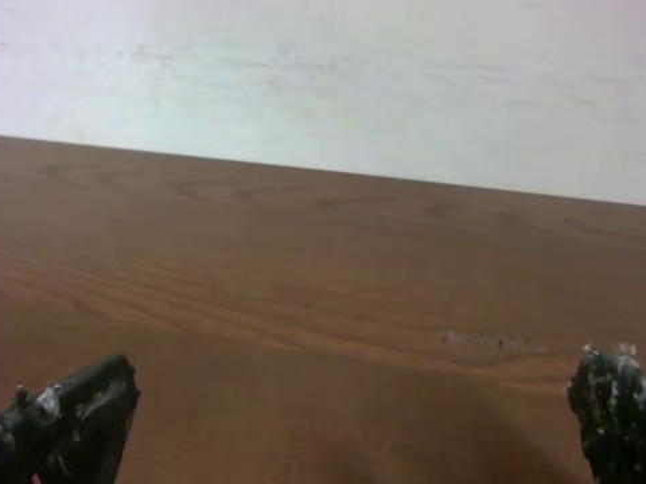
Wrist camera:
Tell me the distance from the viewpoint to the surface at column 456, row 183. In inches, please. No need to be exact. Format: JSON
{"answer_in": 24}
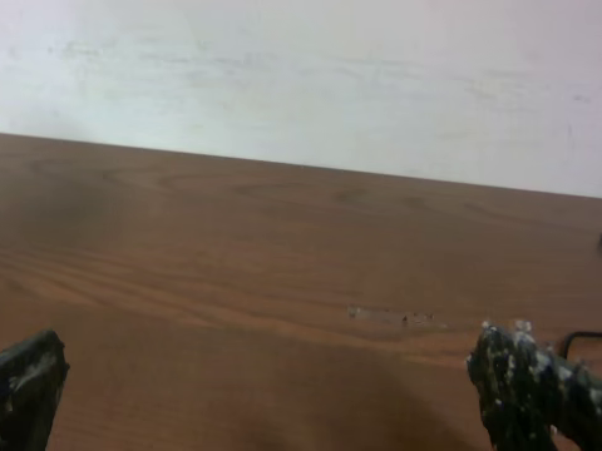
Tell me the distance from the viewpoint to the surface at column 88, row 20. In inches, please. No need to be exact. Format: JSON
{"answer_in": 22}
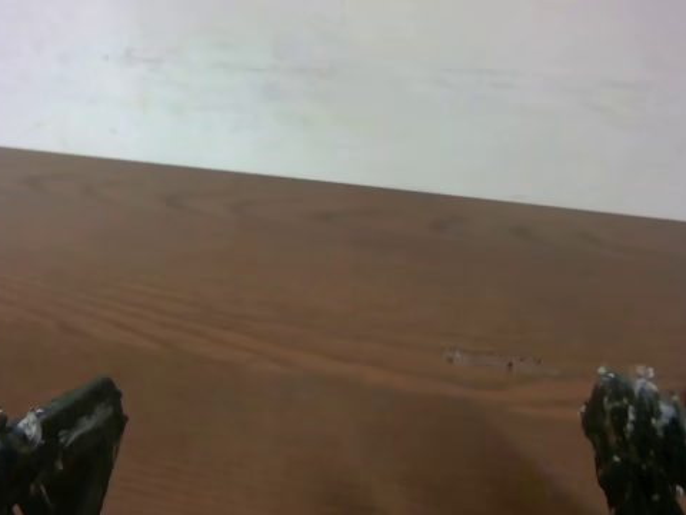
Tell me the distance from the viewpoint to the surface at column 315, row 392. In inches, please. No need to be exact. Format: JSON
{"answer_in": 13}
